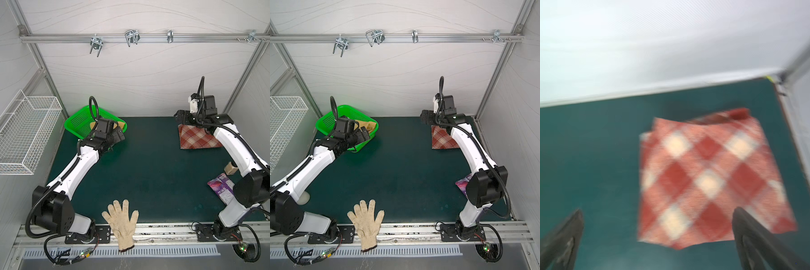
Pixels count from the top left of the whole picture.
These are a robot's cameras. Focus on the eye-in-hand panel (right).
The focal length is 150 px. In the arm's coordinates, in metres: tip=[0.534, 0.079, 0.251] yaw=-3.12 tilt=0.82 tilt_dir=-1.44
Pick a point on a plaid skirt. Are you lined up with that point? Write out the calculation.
Plaid skirt: at (710, 182)
Where the gripper would land if it went straight down: (666, 198)
Gap right in the image ≈ 0.084 m
Gap up in the image ≈ 0.025 m
Image right, in the arm's axes = (cos(yaw), sin(yaw)) = (cos(-3.12), sin(-3.12)) = (-1.000, -0.022)
Image up, in the arm's axes = (-sin(yaw), cos(yaw)) = (0.022, -1.000)
Move = gap right · image right + gap up · image up = 0.084 · (-1.000, -0.022) + 0.025 · (0.022, -1.000) = (-0.083, -0.027) m
Goal = tip + move = (0.534, 0.079) + (-0.083, -0.027) = (0.451, 0.052) m
Length of the move = √((-0.083)² + (-0.027)²) = 0.087 m
Lined up (within 0.02 m)? 0.087 ≥ 0.02, so no
